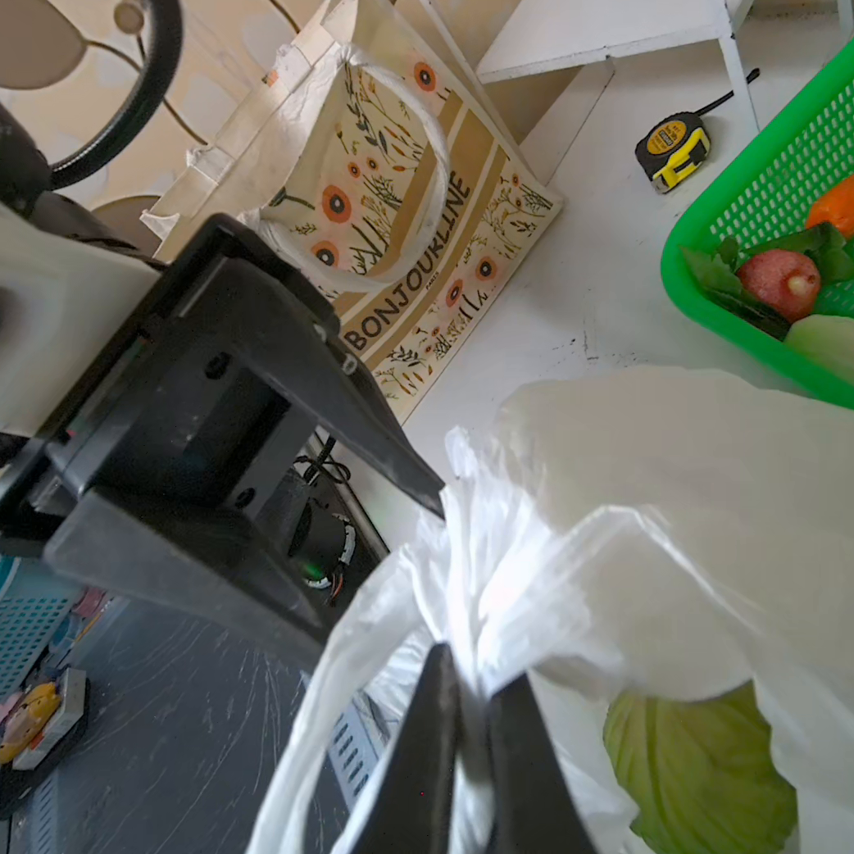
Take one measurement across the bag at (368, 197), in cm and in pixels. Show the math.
Physical size ≈ 34.1 cm
Edge pixels: (243, 102), (495, 295)
Size in the image = √((495 - 243)² + (295 - 102)²) = 317 px
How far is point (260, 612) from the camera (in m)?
0.132
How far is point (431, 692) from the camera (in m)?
0.077
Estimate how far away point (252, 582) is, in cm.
14.0
